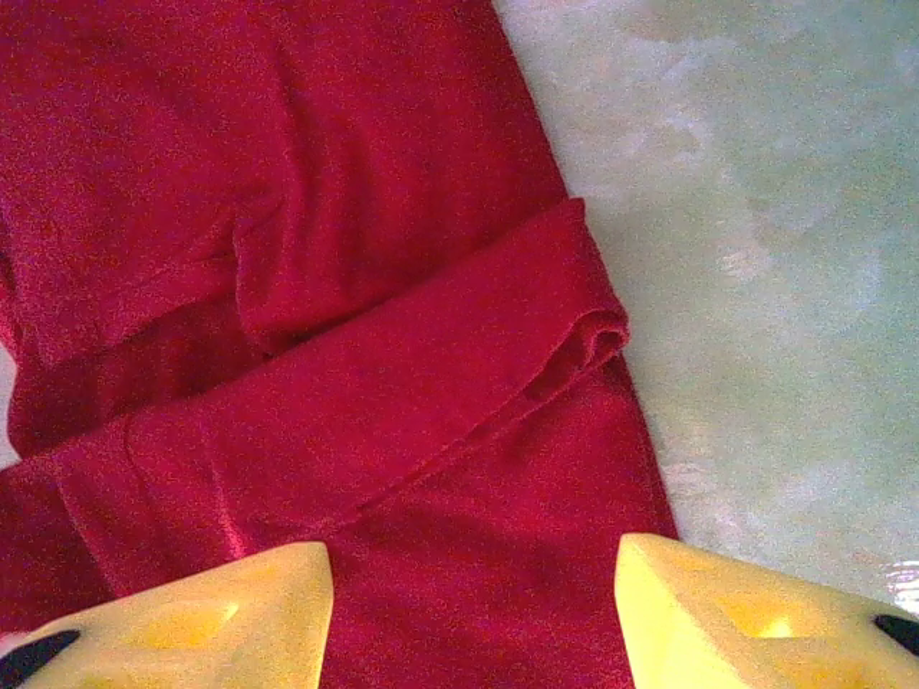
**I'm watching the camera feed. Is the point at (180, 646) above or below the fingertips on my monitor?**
Below

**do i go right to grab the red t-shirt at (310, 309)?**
Nope

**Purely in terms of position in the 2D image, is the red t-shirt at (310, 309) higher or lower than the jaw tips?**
Higher

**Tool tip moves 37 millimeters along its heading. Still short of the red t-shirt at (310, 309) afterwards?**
Yep

